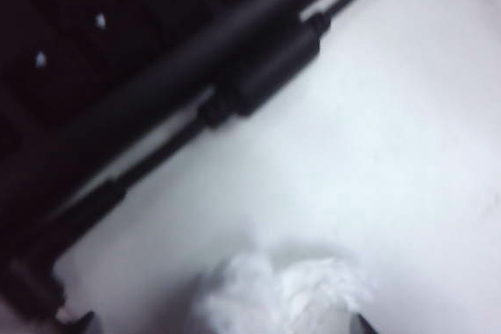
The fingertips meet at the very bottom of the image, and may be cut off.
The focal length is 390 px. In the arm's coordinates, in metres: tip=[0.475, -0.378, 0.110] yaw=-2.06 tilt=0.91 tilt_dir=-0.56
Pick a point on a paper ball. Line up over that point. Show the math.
Paper ball: at (280, 310)
Spot straight below the gripper: (221, 318)
Error right in the picture: about 0.016 m
Error up in the picture: about 0.003 m
Picture right, in the arm's axes = (cos(yaw), sin(yaw)) = (cos(-2.06), sin(-2.06)) = (-0.470, -0.883)
Picture up, in the arm's axes = (-sin(yaw), cos(yaw)) = (0.883, -0.470)
Move = error right * picture right + error up * picture up = 0.016 * (-0.470, -0.883) + 0.003 * (0.883, -0.470) = (-0.005, -0.016) m
New position = tip + move = (0.475, -0.378) + (-0.005, -0.016) = (0.470, -0.394) m
Distance to move = sqrt((-0.005)^2 + (-0.016)^2) = 0.017 m
Lined up to begin with (within 0.02 m)? 0.017 < 0.02, so yes
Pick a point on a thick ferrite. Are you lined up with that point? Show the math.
Thick ferrite: at (262, 71)
Spot straight below the gripper: (221, 318)
Error right in the picture: about 0.007 m
Error up in the picture: about 0.065 m
Picture right, in the arm's axes = (cos(yaw), sin(yaw)) = (cos(-2.06), sin(-2.06)) = (-0.470, -0.883)
Picture up, in the arm's axes = (-sin(yaw), cos(yaw)) = (0.883, -0.470)
Move = error right * picture right + error up * picture up = 0.007 * (-0.470, -0.883) + 0.065 * (0.883, -0.470) = (0.054, -0.037) m
New position = tip + move = (0.475, -0.378) + (0.054, -0.037) = (0.529, -0.415) m
Distance to move = sqrt(0.054^2 + (-0.037)^2) = 0.065 m
Lined up (within 0.02 m)? 0.065 >= 0.02, so no
